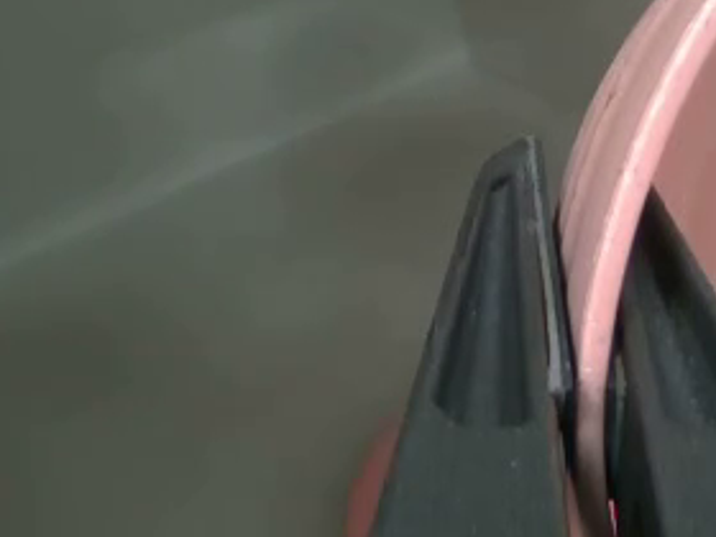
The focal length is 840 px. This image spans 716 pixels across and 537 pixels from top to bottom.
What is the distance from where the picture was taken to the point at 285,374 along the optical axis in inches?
18.44

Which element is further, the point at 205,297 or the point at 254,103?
the point at 254,103

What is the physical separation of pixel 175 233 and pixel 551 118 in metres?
0.279

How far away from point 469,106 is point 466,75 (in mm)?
43

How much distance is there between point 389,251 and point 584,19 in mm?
202

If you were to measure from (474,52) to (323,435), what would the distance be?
384 mm

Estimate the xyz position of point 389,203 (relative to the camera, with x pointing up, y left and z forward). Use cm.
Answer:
(4.6, -2.4, 59.3)

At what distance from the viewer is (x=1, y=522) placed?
411 millimetres

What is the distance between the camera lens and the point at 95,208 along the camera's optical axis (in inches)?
24.34

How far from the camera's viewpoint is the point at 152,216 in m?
0.618

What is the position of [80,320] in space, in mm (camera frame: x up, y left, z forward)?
(-31, 164, 536)

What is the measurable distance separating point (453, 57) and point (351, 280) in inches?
10.51

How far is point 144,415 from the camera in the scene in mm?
460

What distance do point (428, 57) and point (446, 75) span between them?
21mm

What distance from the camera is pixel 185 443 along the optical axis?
0.439m

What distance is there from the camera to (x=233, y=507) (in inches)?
15.70

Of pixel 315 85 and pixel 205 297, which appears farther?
pixel 315 85

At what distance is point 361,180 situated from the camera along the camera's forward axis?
0.620m

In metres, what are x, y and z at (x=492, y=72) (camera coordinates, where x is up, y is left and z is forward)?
(0.161, -0.110, 0.670)

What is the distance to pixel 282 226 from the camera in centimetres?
59.0
